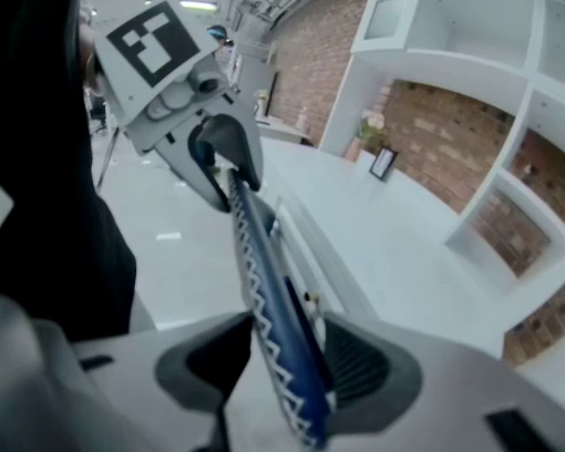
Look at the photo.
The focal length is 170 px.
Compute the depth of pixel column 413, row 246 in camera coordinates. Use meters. 0.306 m
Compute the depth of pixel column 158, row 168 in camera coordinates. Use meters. 1.695 m
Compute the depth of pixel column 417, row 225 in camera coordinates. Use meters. 0.411 m
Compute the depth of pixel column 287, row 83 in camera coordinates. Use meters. 1.760 m
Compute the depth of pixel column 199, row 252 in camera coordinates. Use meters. 1.041 m
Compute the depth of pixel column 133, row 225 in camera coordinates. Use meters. 1.026 m
